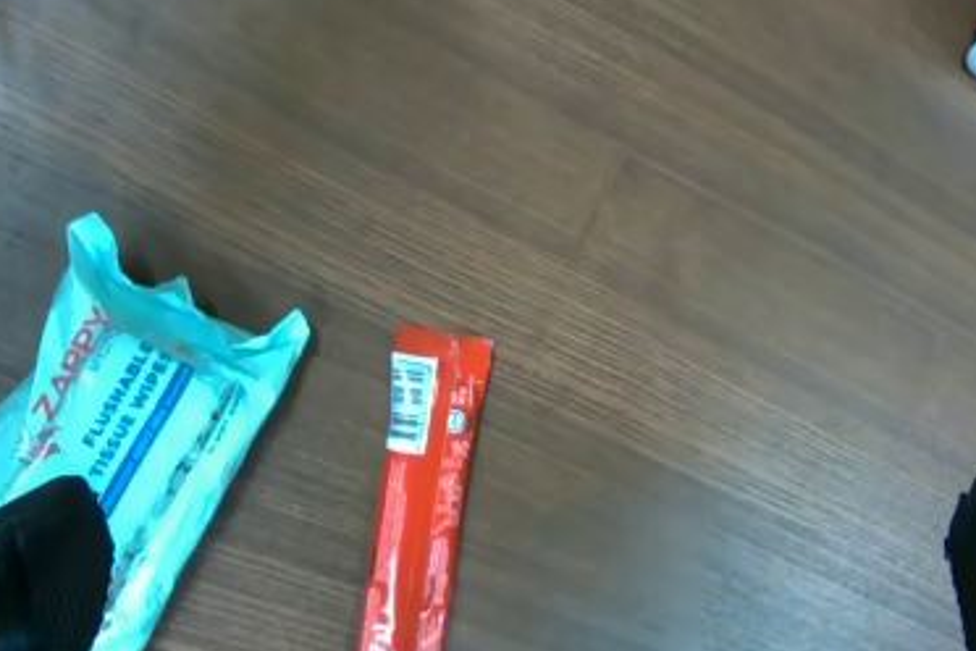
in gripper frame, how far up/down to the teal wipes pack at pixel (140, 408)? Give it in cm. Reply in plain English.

In the tool frame, the vertical correction needed to align with the teal wipes pack at pixel (140, 408) is 8.2 cm down.

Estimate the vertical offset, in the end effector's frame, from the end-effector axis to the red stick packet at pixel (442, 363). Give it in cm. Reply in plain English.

The gripper's vertical error to the red stick packet at pixel (442, 363), expressed in its own frame, is 10.2 cm down.

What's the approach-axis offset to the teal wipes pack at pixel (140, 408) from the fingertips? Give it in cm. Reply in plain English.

For the fingertips to be even with the teal wipes pack at pixel (140, 408), the arm must advance 12.2 cm.

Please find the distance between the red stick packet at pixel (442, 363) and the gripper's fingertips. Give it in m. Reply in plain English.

The red stick packet at pixel (442, 363) lies roughly 0.204 m from the fingertips.

